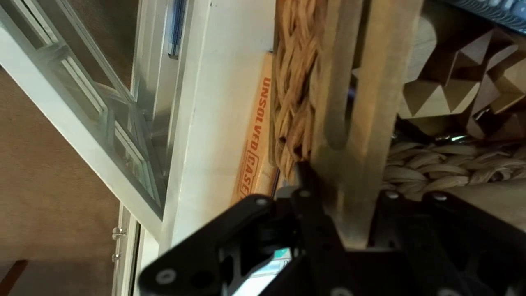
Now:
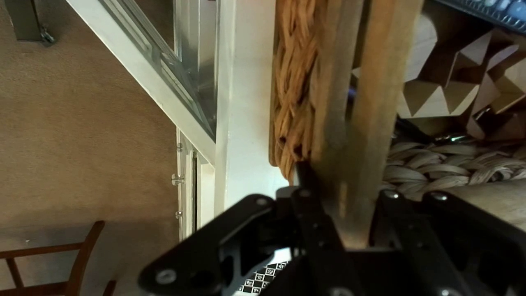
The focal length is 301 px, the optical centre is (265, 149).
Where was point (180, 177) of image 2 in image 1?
[121, 231]
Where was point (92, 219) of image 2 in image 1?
[13, 258]
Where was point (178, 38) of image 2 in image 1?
[136, 79]
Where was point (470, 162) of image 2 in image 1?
moved
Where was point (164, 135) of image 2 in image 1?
hidden
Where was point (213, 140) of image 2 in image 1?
[160, 217]
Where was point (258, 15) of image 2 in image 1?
[210, 136]
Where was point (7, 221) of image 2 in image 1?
out of view
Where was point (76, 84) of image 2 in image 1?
[16, 113]
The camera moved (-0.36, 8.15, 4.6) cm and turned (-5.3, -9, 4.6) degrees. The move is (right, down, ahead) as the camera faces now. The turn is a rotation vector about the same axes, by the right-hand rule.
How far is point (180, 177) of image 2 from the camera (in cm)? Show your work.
In image 1: (121, 231)
Lens distortion: small
With the camera's turn undone = (121, 231) rotated by (5.3, 9, -4.6) degrees = (183, 206)
Disparity in y = 206 - 177 = 29 px
Pixels from centre = 206 - 149 = 57 px
Depth = (focal length * move down - pixels from centre * move ahead) / disparity = (301 * 8.15 - 57 * 4.6) / 29 = (2453.15 - 262.2) / 29 = 2190.95 / 29 = 75.5 cm
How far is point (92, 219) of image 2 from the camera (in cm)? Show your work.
In image 1: (13, 258)
Lens distortion: small
With the camera's turn undone = (13, 258) rotated by (5.3, 9, -4.6) degrees = (97, 233)
Disparity in y = 233 - 219 = 14 px
Pixels from centre = 233 - 149 = 84 px
Depth = (focal length * move down - pixels from centre * move ahead) / disparity = (301 * 8.15 - 84 * 4.6) / 14 = (2453.15 - 386.4) / 14 = 2066.75 / 14 = 147.6 cm
